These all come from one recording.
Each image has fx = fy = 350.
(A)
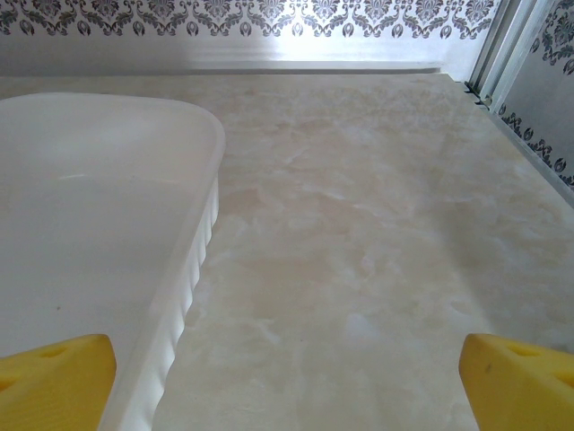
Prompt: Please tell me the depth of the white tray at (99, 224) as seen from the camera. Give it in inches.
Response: 9.2

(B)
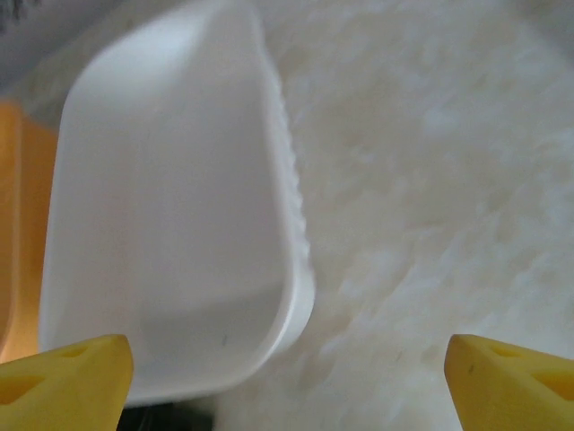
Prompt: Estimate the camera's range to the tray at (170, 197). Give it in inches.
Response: 10.9

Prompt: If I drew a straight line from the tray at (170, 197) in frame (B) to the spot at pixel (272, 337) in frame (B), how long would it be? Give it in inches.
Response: 6.6

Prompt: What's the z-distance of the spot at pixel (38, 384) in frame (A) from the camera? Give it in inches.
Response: 2.6

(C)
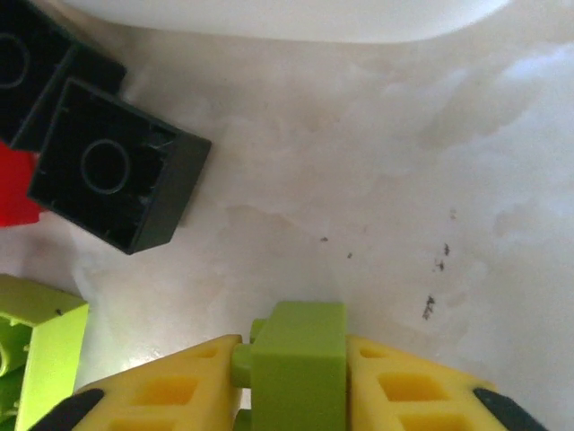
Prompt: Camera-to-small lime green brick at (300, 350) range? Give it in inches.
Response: 2.8

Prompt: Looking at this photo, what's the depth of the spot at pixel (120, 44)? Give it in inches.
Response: 4.0

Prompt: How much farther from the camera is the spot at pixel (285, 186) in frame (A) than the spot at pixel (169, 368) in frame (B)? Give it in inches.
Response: 1.7

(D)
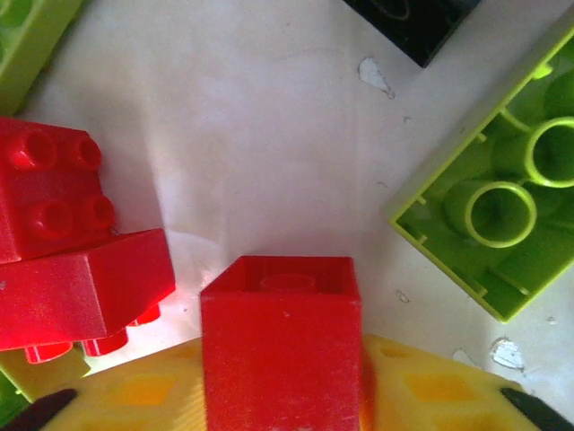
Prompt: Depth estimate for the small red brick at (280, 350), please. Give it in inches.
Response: 2.6

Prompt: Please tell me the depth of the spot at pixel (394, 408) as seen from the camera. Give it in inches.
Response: 2.4

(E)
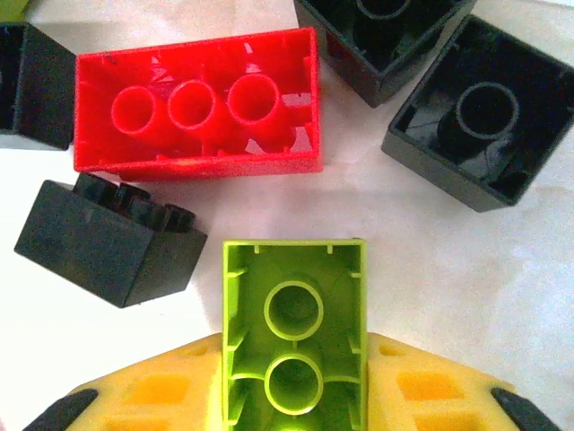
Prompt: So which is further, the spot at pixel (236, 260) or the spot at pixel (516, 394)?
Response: spot at pixel (236, 260)

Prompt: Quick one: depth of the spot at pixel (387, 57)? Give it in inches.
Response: 3.7

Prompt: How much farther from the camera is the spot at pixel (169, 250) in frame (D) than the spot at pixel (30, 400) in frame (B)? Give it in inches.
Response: 1.7

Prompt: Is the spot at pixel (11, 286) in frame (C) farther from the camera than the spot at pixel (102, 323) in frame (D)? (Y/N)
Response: Y

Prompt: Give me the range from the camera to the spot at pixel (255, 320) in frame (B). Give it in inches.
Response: 8.7

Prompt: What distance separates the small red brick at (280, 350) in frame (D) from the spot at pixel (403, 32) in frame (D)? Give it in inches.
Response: 2.9

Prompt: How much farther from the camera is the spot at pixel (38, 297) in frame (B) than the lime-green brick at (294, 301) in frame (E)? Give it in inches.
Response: 5.5

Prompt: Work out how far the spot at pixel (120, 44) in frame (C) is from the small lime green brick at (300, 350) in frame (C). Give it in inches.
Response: 3.9

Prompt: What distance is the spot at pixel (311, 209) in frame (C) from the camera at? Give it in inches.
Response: 3.8

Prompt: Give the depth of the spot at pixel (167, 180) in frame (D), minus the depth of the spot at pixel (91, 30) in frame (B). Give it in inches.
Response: -12.1

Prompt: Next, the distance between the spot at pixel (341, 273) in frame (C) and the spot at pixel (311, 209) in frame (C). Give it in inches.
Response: 0.8

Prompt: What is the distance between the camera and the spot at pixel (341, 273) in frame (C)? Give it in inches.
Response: 3.8

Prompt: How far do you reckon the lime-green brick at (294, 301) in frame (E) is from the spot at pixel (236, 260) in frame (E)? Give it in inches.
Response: 0.7

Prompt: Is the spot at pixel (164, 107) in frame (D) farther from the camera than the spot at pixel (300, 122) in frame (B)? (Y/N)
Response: N

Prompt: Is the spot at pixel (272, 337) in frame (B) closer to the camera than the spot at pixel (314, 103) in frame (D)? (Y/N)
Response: N

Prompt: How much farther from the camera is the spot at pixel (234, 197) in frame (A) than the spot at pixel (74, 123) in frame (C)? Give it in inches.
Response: 7.0

